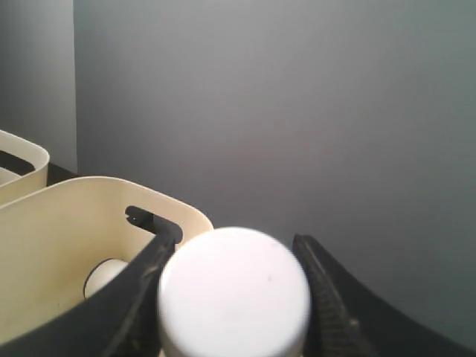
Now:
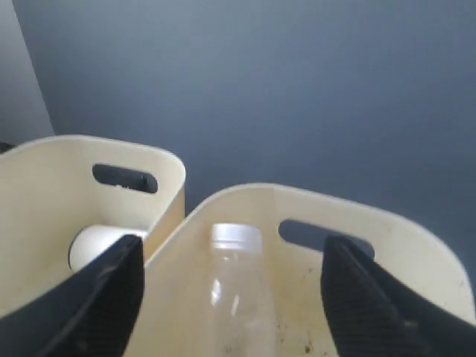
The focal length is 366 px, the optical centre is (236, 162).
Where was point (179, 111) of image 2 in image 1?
[200, 161]
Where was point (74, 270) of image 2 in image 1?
[86, 296]
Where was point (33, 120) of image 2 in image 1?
[61, 138]
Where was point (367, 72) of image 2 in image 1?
[380, 166]
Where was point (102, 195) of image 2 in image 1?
[127, 233]
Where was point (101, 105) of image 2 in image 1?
[128, 139]
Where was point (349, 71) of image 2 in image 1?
[364, 161]
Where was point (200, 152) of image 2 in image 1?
[210, 202]
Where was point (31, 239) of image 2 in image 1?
[58, 262]
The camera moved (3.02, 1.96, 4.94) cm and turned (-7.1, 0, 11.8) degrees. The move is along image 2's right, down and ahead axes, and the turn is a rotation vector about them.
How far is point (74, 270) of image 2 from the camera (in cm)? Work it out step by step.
In image 1: (86, 296)
Lens distortion: small
With the camera's turn undone = (86, 296) rotated by (7.1, 0, -11.8) degrees = (117, 273)
Shift in x = 117 - 74 = 43 px
Pixels from centre = 117 - 236 = -119 px
Depth = (focal length * move right - pixels from centre * move ahead) / shift = (366 * 3.02 - (-119) * 4.94) / 43 = (1105.32 - (-587.86)) / 43 = 1693.18 / 43 = 39.4 cm
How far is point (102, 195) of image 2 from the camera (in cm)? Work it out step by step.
In image 1: (127, 233)
Lens distortion: small
With the camera's turn undone = (127, 233) rotated by (7.1, 0, -11.8) degrees = (141, 207)
Shift in x = 141 - 102 = 39 px
Pixels from centre = 141 - 236 = -95 px
Depth = (focal length * move right - pixels from centre * move ahead) / shift = (366 * 3.02 - (-95) * 4.94) / 39 = (1105.32 - (-469.3)) / 39 = 1574.62 / 39 = 40.4 cm
